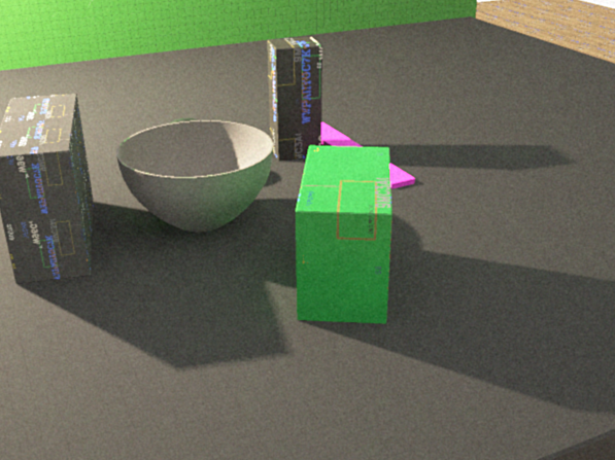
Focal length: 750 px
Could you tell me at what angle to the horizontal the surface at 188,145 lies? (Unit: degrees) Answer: 72
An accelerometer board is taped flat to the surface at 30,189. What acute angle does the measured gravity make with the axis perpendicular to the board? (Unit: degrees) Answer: 90
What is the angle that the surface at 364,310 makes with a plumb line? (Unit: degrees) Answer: 0
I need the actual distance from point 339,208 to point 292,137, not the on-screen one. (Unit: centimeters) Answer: 30
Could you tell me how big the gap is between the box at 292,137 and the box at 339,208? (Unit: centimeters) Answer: 18
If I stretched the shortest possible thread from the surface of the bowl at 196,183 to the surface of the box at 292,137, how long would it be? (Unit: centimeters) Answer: 8
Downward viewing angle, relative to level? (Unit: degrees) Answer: 28
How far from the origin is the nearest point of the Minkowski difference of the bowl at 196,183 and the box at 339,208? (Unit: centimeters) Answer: 4
